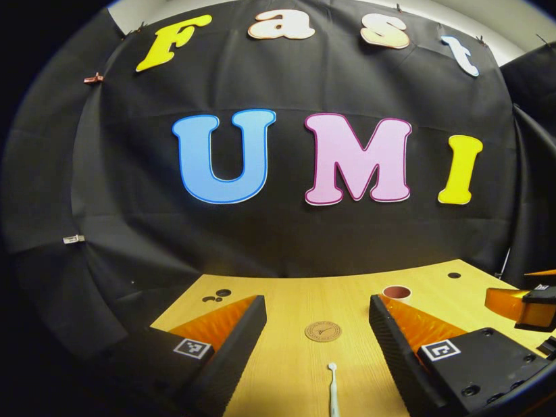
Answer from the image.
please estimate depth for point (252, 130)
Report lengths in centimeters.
61.2 centimeters, roughly.

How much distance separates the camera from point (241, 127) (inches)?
It's 24.1 inches away.

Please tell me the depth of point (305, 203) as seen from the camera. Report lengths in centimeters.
Approximately 67.6 centimeters.

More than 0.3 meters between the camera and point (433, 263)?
Yes.

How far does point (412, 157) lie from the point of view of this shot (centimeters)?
Somewhere near 60.6 centimeters.

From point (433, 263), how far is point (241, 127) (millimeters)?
About 910 millimeters.

